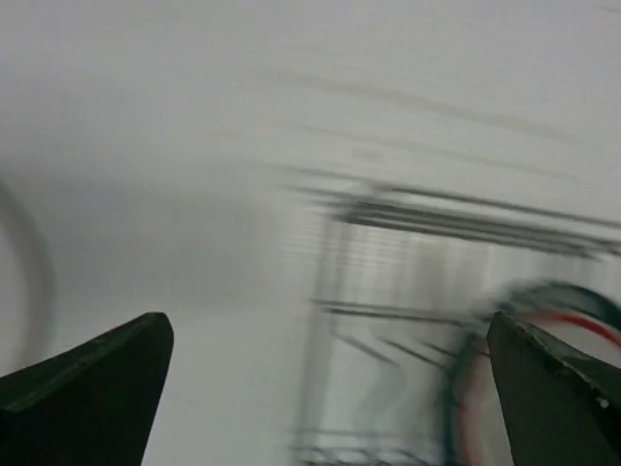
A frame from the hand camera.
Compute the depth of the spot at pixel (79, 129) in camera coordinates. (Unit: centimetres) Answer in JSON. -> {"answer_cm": 34.0}
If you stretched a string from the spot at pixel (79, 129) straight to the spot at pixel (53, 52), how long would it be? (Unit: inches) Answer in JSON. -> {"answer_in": 1.8}
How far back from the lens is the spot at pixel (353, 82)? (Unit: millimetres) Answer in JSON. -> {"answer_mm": 368}
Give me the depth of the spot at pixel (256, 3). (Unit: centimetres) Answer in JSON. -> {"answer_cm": 35.3}
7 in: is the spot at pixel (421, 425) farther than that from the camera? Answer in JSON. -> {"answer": true}
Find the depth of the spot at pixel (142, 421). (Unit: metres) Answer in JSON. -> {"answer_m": 0.130}
